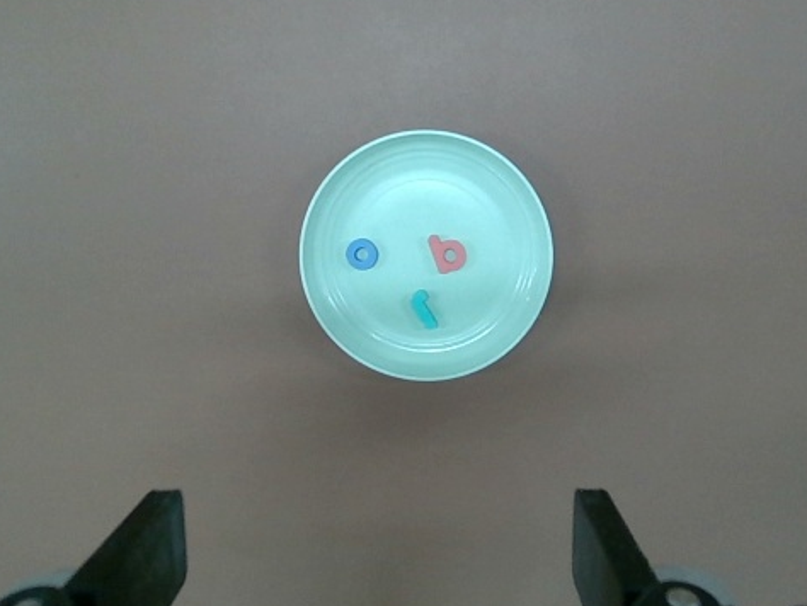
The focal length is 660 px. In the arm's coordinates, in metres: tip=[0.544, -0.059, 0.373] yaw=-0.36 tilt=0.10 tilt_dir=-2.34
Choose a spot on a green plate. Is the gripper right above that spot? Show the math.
Green plate: at (426, 242)
Going straight down, the gripper lands at: (427, 249)
Error right in the picture: about -0.001 m
Error up in the picture: about 0.006 m
Picture right, in the arm's axes = (cos(yaw), sin(yaw)) = (cos(-0.36), sin(-0.36)) = (0.936, -0.352)
Picture up, in the arm's axes = (-sin(yaw), cos(yaw)) = (0.352, 0.936)
Move = error right * picture right + error up * picture up = -0.001 * (0.936, -0.352) + 0.006 * (0.352, 0.936) = (0.001, 0.006) m
Goal = tip + move = (0.544, -0.059) + (0.001, 0.006) = (0.545, -0.053) m
Distance to move = sqrt(0.001^2 + 0.006^2) = 0.006 m
Lined up (within 0.02 m)? 0.006 < 0.02, so yes
